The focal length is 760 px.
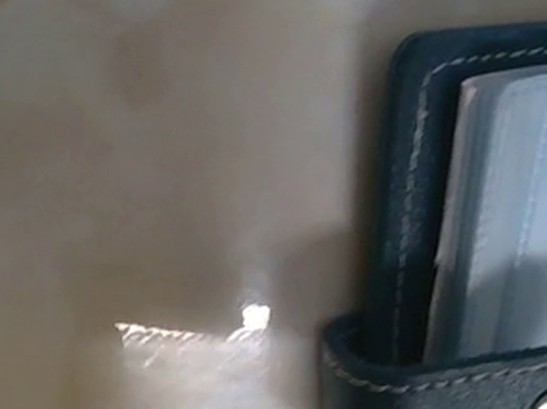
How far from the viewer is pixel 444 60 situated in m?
0.095

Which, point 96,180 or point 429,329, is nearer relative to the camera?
point 96,180

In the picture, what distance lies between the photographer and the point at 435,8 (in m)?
0.098

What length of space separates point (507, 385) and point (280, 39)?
0.056m

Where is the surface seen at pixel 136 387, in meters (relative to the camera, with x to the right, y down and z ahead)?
(-0.019, 0.025, 0.101)

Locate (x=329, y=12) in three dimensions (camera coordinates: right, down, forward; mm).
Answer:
(7, -23, 93)

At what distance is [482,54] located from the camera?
9.7 centimetres

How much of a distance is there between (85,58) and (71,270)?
2.6 centimetres

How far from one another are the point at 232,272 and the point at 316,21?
0.034 metres

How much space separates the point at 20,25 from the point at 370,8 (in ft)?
0.137

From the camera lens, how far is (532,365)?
10.2cm

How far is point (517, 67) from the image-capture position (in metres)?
0.098

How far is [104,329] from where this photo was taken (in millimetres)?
96

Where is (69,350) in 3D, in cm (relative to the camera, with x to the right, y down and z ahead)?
(-2.6, 1.9, 9.5)

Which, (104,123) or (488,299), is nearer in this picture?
(104,123)

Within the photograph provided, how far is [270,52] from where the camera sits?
0.300 feet

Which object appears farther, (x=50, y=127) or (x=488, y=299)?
(x=488, y=299)

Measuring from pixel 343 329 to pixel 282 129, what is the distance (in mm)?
32

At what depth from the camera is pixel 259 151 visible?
0.096 metres

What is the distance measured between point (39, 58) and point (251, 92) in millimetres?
25

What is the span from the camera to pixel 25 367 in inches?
3.69
